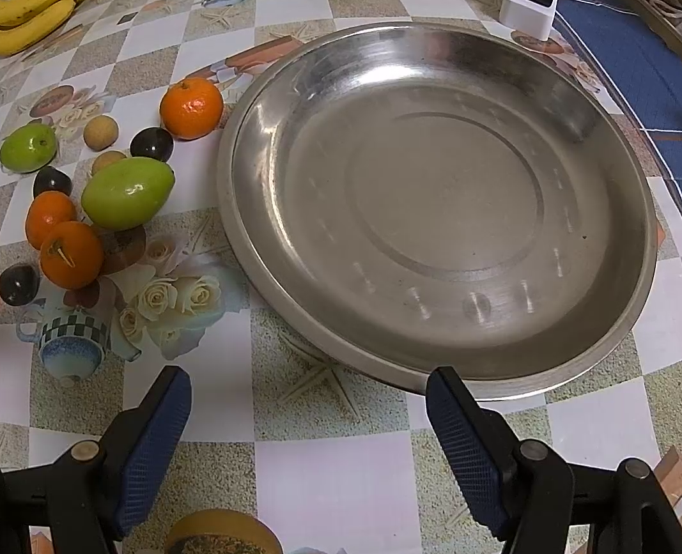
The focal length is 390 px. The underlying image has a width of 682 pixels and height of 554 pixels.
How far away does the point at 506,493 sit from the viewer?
0.066m

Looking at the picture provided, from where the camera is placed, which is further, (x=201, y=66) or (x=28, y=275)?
(x=201, y=66)

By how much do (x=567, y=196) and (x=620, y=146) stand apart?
0.050m

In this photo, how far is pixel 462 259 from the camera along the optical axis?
7.49 inches

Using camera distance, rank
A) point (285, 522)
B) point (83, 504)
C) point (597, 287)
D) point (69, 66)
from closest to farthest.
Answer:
1. point (83, 504)
2. point (285, 522)
3. point (597, 287)
4. point (69, 66)

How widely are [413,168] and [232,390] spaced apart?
15.1 centimetres

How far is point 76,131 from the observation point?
24.2 centimetres

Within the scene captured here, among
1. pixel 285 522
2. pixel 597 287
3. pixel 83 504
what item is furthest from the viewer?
pixel 597 287

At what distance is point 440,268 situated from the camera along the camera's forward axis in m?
0.189

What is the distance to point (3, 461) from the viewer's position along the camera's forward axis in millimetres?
143

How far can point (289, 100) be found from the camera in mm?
214

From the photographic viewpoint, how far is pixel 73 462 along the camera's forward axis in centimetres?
6.1

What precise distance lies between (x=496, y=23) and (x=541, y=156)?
16.9 centimetres

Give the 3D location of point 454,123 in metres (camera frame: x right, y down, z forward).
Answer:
(0.073, -0.095, 0.226)

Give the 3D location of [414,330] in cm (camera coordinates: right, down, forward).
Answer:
(3.4, 2.4, 17.6)

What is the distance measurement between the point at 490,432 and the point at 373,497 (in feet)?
0.287

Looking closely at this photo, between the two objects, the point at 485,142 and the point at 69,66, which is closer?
the point at 485,142

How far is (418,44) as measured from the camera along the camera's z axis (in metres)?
0.229

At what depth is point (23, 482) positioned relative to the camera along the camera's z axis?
0.185 ft

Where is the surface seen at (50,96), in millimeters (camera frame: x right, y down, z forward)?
(-271, -172, 266)

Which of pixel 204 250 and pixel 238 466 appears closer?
pixel 238 466

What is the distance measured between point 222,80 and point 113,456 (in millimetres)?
263

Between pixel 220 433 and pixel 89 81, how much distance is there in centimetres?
32.2
